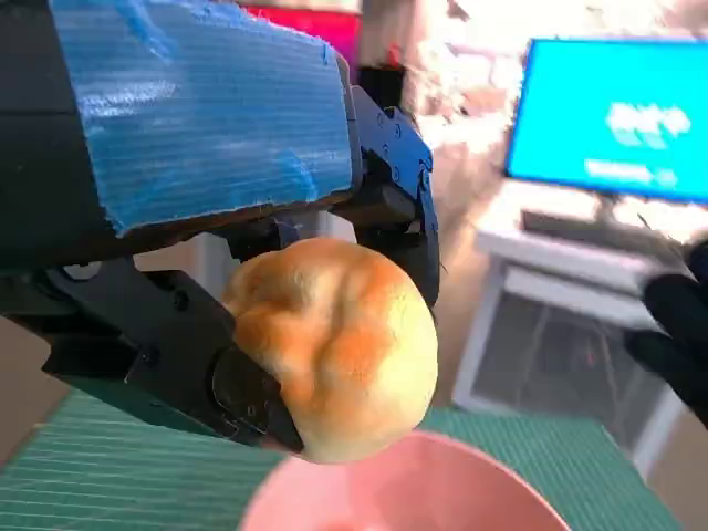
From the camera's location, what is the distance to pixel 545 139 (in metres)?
1.00

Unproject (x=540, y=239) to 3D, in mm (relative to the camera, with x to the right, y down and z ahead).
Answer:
(410, -63, 945)

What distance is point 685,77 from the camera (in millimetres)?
859

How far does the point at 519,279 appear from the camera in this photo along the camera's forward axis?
96.5 centimetres

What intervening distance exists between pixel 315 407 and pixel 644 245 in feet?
3.49

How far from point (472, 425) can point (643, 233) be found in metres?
0.81

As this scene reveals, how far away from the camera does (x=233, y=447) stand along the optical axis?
0.41m

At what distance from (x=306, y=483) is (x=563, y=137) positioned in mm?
966

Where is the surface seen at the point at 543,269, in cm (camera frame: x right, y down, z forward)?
(42.0, 0.2, 95.0)

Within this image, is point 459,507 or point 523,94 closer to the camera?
point 459,507

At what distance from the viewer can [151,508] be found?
33.7 centimetres

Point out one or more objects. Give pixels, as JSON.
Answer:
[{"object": "roll", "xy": [331, 347]}]

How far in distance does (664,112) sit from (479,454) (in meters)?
0.92

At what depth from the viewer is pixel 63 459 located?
0.37 meters

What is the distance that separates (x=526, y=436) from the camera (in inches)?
18.46

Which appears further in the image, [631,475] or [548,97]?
[548,97]

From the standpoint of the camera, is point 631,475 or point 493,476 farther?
point 631,475

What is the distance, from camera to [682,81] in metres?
0.86
